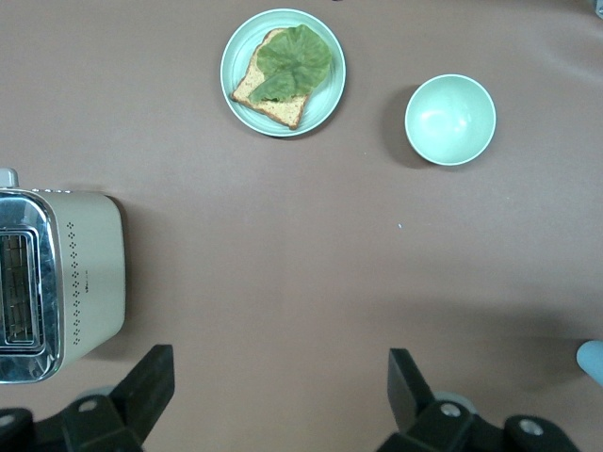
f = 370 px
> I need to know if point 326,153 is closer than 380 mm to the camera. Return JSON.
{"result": false}
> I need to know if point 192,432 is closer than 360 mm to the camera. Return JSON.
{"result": false}
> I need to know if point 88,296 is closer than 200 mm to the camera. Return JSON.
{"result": false}
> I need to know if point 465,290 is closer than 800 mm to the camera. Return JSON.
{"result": true}
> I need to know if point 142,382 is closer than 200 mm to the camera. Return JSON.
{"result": true}
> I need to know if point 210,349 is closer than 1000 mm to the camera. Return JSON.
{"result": true}
